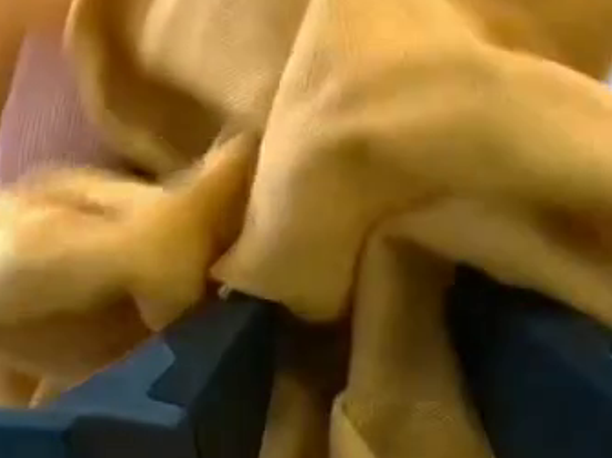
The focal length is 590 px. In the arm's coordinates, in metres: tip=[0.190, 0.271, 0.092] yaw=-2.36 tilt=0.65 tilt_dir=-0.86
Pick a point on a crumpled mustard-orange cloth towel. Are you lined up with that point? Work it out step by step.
Crumpled mustard-orange cloth towel: pixel (457, 194)
Spot straight below the gripper: (368, 285)
Gap right in the picture ≈ 0.008 m
Gap up in the picture ≈ 0.008 m
Picture right, in the arm's axes = (cos(yaw), sin(yaw)) = (cos(-2.36), sin(-2.36)) = (-0.710, -0.704)
Picture up, in the arm's axes = (-sin(yaw), cos(yaw)) = (0.704, -0.710)
Move = gap right × picture right + gap up × picture up = 0.008 × (-0.710, -0.704) + 0.008 × (0.704, -0.710) = (0.000, -0.011) m
New position = tip + move = (0.190, 0.271) + (0.000, -0.011) = (0.190, 0.260) m
Length of the move = √(0.000² + (-0.011)²) = 0.011 m
Lined up (within 0.02 m)? 0.011 < 0.02, so yes
